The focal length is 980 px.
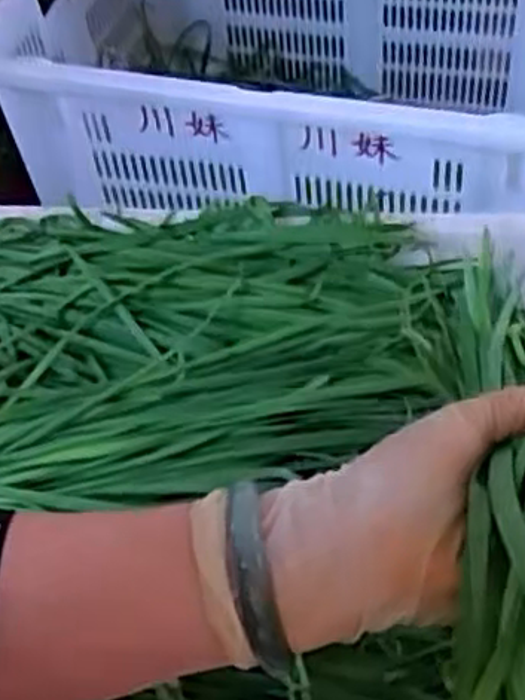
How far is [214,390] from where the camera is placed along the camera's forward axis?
69.7 cm

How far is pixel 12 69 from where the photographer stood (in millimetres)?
986

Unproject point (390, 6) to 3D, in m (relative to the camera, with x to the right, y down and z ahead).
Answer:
(0.167, -0.447, 1.279)

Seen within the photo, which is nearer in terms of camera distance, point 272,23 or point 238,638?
point 238,638

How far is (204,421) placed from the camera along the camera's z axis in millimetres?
682

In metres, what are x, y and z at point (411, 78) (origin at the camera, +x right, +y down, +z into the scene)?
(0.211, -0.386, 1.392)

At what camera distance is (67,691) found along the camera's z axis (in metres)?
0.33

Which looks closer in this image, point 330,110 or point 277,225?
point 277,225

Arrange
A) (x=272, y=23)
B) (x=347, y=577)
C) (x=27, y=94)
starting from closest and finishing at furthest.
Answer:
(x=347, y=577) < (x=27, y=94) < (x=272, y=23)

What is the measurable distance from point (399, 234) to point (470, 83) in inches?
27.66

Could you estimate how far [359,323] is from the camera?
73.5 cm

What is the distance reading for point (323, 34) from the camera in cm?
136.3

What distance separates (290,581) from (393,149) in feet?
2.18

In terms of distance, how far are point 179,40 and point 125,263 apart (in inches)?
29.22

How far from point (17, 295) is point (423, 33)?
2.619 feet

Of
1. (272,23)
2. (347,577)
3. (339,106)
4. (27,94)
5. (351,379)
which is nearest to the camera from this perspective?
(347,577)

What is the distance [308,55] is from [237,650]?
3.889ft

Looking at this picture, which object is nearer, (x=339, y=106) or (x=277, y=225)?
(x=277, y=225)

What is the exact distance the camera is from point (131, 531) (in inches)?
13.53

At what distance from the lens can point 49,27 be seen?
3.762 feet

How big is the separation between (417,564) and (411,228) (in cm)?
48.1

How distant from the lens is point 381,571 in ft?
1.06

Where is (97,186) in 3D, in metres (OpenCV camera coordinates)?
(-0.183, -0.182, 1.096)
